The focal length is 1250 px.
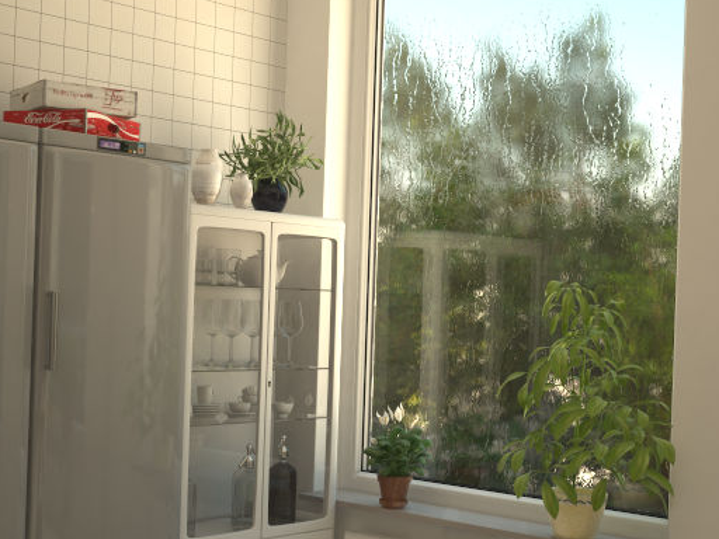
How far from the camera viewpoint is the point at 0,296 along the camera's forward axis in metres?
3.56

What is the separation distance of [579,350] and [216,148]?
1694 mm

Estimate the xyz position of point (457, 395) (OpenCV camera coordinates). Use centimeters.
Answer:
(37, 47, 465)

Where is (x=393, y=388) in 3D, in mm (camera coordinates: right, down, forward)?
(135, 465, 4863)

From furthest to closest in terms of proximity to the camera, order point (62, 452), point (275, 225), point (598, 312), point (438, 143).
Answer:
point (438, 143)
point (275, 225)
point (598, 312)
point (62, 452)

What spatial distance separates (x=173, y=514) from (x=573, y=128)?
189 cm

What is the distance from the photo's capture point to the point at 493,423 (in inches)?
178

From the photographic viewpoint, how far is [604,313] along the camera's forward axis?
3.96 metres

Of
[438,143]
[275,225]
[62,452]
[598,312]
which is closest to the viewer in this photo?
[62,452]

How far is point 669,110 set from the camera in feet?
13.5

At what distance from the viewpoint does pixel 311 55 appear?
501cm

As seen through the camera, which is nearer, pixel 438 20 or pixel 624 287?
pixel 624 287

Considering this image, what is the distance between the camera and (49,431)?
3.69m

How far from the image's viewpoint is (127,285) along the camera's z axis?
3.88 metres

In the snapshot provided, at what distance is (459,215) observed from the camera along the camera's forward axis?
4.68 m

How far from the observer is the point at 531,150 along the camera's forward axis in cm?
447

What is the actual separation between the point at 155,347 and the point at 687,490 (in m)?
1.72

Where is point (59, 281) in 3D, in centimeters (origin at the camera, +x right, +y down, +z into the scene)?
(-89, 4, 371)

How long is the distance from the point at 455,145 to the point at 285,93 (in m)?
0.81

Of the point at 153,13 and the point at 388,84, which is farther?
the point at 388,84

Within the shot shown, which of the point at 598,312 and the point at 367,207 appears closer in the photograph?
the point at 598,312

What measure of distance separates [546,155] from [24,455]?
6.75 ft

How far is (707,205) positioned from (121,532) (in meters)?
2.07
